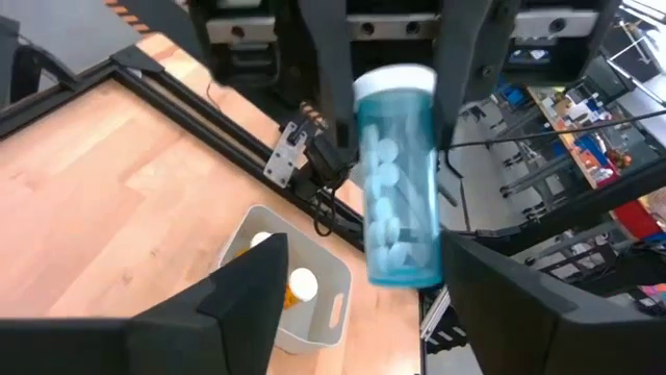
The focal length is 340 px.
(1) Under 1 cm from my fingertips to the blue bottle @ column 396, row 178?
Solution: No.
